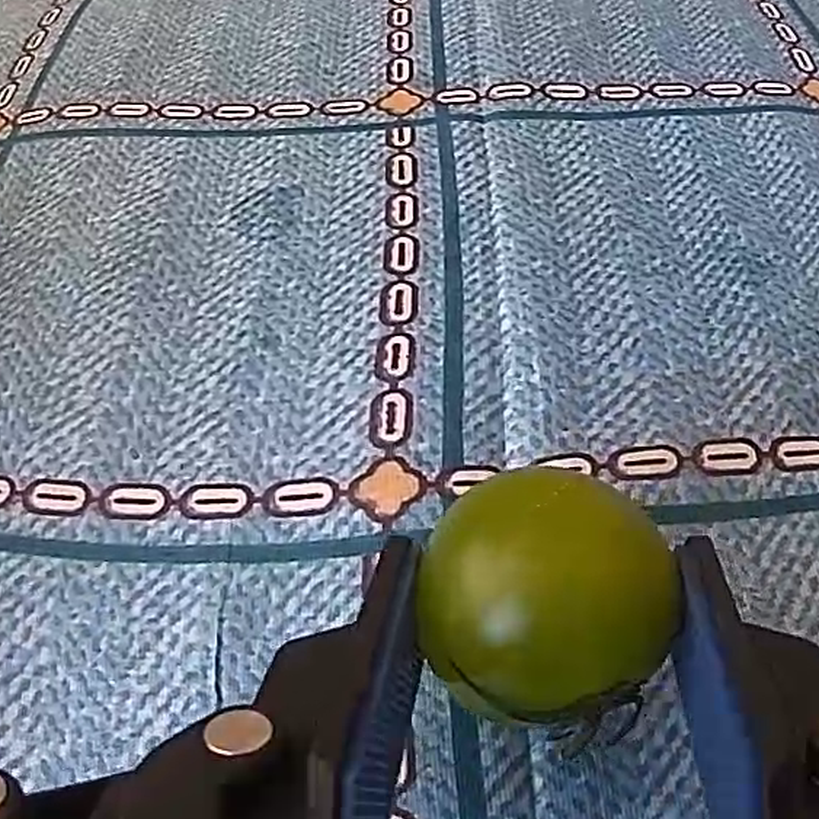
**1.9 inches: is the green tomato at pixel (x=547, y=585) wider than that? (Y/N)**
N

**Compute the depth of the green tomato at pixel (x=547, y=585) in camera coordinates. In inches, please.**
4

